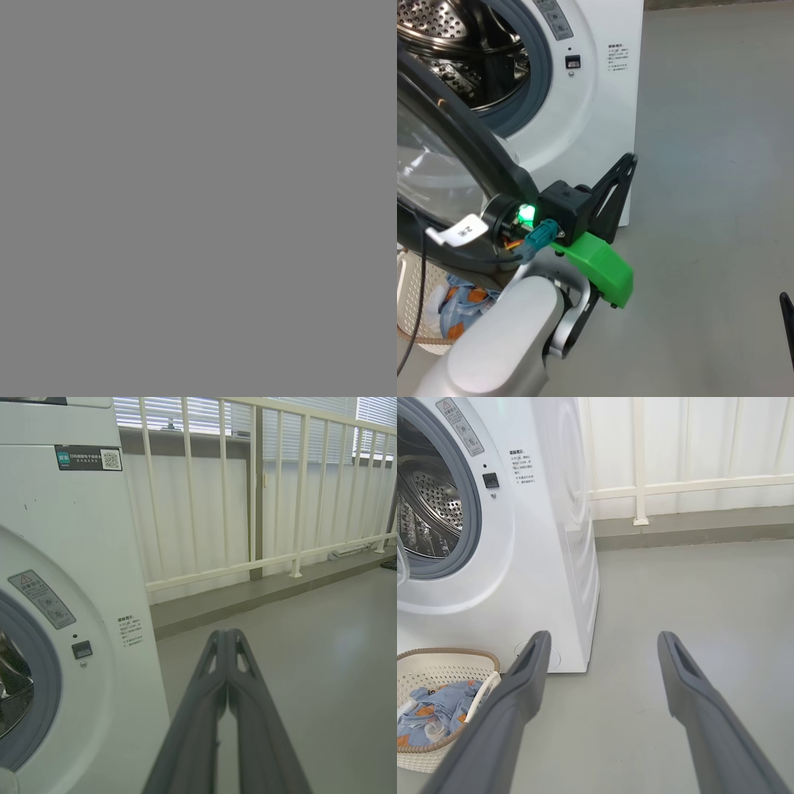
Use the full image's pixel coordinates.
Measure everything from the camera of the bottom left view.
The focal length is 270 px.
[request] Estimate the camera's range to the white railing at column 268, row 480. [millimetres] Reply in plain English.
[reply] Seen from the camera, the white railing at column 268, row 480 lies at a depth of 1447 millimetres.
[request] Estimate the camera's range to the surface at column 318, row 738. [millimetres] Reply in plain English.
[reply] Seen from the camera, the surface at column 318, row 738 lies at a depth of 717 millimetres.
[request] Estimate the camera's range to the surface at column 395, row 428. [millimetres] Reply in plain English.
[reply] Seen from the camera, the surface at column 395, row 428 lies at a depth of 1912 millimetres.
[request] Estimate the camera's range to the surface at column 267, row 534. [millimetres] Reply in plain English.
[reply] Seen from the camera, the surface at column 267, row 534 lies at a depth of 1572 millimetres.
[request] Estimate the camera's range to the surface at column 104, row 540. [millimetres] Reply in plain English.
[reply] Seen from the camera, the surface at column 104, row 540 lies at a depth of 340 millimetres.
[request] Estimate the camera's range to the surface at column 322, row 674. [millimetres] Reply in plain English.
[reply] Seen from the camera, the surface at column 322, row 674 lies at a depth of 950 millimetres.
